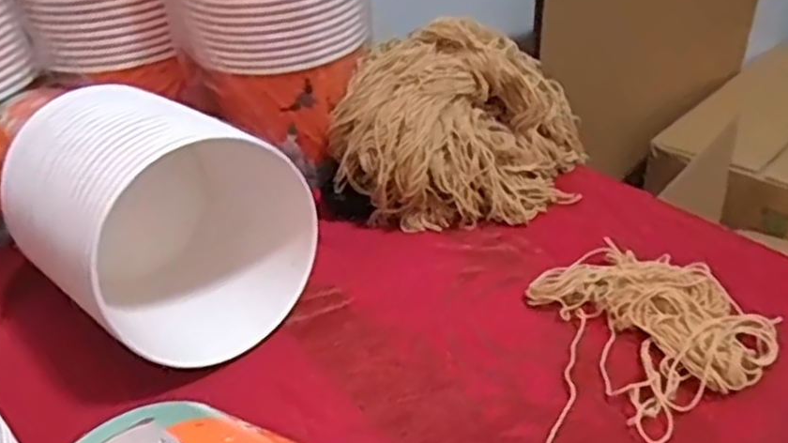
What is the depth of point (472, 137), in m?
0.593
